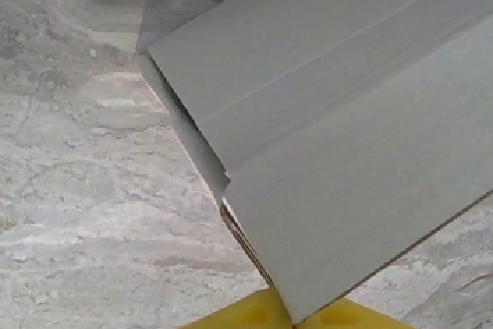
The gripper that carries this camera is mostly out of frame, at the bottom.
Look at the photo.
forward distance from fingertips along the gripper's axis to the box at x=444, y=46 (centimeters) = 3
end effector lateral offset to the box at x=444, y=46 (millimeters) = 29 right
